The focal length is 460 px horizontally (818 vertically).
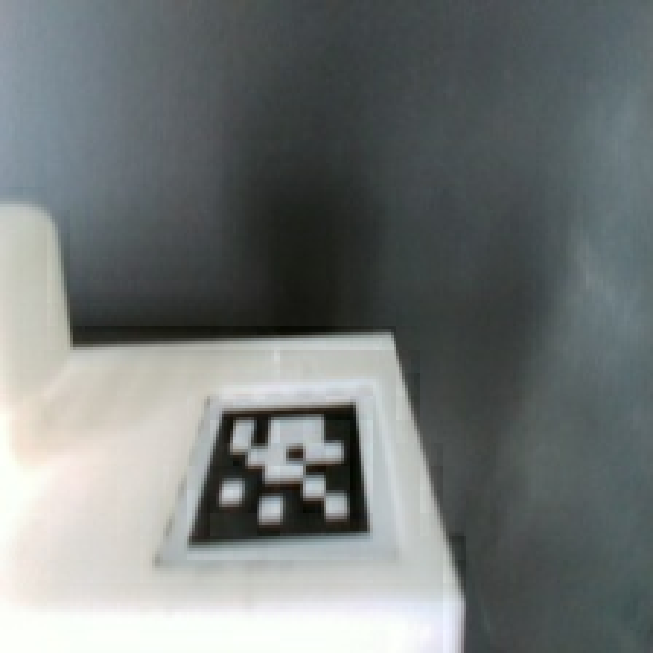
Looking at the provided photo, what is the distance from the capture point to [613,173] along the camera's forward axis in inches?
3.94

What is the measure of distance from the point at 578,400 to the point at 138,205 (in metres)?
0.103

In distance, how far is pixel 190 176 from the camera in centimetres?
9.8

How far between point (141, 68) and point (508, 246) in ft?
0.265

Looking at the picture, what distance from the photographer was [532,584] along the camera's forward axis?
118 millimetres

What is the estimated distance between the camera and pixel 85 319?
0.103 meters

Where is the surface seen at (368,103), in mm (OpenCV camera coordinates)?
(8, -26, 96)

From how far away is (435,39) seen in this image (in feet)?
0.310

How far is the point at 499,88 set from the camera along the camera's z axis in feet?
0.316

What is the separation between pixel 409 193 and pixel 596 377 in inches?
2.01

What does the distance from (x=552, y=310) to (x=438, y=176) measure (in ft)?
0.105

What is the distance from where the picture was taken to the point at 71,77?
0.308 ft

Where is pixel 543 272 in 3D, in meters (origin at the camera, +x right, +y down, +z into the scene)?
(0.048, -0.006, 0.103)

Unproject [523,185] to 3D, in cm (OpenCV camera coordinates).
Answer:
(4.2, -1.7, 10.0)

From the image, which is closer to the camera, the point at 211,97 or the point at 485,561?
the point at 211,97

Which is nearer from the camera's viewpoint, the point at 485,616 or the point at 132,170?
the point at 132,170

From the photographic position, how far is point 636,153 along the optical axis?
0.099 m

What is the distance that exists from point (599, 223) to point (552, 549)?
47mm

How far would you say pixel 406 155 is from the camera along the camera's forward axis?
0.098m

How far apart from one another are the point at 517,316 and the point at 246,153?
64 millimetres
